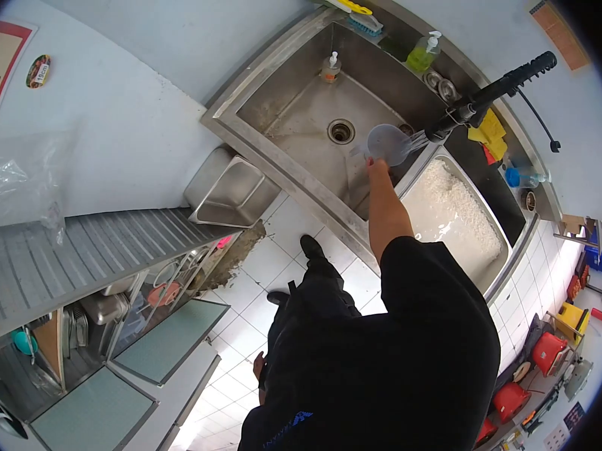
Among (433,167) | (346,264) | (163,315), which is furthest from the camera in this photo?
(346,264)

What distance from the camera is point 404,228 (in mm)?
422

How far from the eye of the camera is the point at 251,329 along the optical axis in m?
1.54

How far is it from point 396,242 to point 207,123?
0.61 meters

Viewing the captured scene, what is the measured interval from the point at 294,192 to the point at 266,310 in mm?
1153

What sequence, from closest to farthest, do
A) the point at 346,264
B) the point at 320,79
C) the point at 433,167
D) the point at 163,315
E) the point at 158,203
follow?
the point at 433,167 < the point at 158,203 < the point at 320,79 < the point at 163,315 < the point at 346,264

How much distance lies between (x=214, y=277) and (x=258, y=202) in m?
0.66

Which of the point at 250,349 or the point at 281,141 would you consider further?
the point at 250,349

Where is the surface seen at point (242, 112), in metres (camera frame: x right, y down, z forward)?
(-0.177, -0.356, 0.643)

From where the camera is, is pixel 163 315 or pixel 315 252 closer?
pixel 163 315

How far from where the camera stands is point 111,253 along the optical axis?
17.62 inches

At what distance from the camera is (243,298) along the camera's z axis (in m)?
1.55

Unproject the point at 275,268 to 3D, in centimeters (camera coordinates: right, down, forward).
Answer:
(-16.9, 29.0, 154.3)

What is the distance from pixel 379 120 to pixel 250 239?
3.542 feet

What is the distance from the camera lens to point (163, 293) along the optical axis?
2.829 ft

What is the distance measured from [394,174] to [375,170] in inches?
5.62

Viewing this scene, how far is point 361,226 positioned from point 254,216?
0.83 meters

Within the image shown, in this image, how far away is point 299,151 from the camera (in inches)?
36.45

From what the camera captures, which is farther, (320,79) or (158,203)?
(320,79)

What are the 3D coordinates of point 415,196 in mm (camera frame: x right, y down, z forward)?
(384, -96, 703)

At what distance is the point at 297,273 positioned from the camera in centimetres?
152.6

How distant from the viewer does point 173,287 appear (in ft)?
3.64

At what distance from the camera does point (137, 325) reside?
82.0cm
